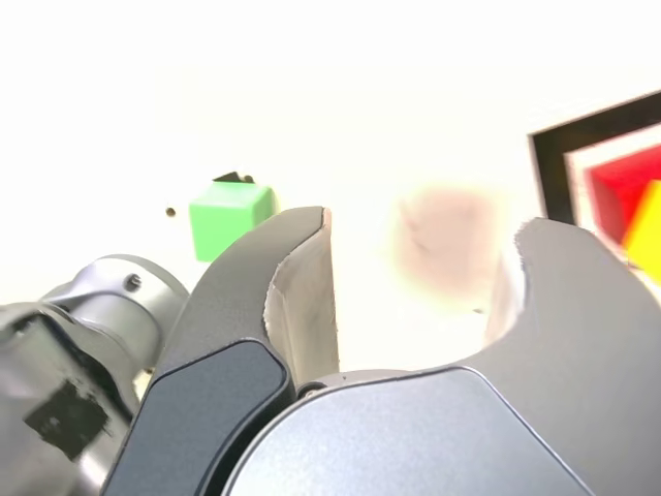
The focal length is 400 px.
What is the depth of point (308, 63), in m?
0.23
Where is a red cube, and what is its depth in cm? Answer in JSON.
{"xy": [625, 181], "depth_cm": 20.5}
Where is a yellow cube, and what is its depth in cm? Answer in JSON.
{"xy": [646, 228], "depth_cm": 19.7}
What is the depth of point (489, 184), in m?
0.24
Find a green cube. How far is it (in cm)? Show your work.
Pixel: (232, 216)
Endpoints: (192, 235), (257, 186)
Size in the image = √((257 - 192)² + (235 - 186)²) = 81 px
True size ≈ 5.0 cm
Depth = focal length · true size / size in the image = 400 · 5.0 / 81 = 24.7 cm
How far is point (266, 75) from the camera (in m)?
0.23
